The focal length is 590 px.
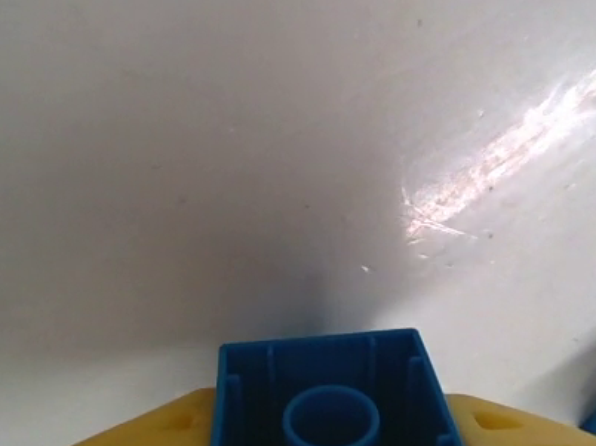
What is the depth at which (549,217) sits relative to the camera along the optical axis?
0.11 m

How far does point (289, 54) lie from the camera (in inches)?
3.49

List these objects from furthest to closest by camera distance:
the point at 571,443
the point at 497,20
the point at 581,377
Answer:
the point at 581,377
the point at 497,20
the point at 571,443

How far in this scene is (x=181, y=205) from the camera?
0.314ft

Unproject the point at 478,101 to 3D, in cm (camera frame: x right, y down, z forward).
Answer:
(3.0, -2.0, 9.6)

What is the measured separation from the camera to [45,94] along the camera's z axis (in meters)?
0.09

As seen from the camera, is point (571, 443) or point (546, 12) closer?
point (571, 443)

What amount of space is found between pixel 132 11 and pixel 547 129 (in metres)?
0.07

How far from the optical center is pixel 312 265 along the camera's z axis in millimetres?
103

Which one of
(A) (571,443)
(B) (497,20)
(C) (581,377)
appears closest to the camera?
(A) (571,443)

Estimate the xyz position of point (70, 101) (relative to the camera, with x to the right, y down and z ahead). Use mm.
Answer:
(-34, -18, 87)

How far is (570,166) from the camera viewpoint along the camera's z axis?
4.04 inches

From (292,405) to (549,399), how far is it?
0.07 m

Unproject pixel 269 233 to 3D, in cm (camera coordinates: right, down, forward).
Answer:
(-0.5, 0.2, 10.0)

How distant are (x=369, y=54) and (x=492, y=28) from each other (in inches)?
0.81

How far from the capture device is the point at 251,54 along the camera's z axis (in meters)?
0.09

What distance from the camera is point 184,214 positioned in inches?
3.79

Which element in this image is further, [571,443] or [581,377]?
[581,377]

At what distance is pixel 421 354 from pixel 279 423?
23mm

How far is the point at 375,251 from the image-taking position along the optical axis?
10.4 cm

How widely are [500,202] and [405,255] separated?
0.064ft

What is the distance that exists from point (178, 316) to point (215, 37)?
0.156 ft
